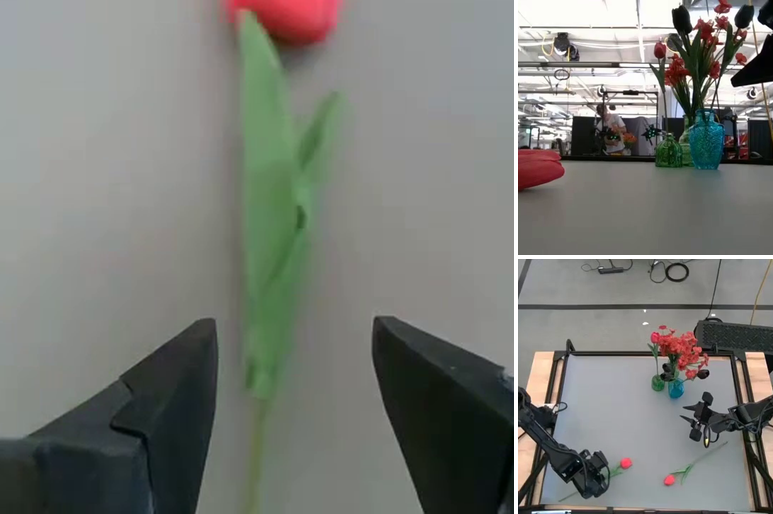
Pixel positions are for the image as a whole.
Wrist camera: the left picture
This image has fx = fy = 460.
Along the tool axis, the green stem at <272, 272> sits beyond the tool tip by 4 centimeters.
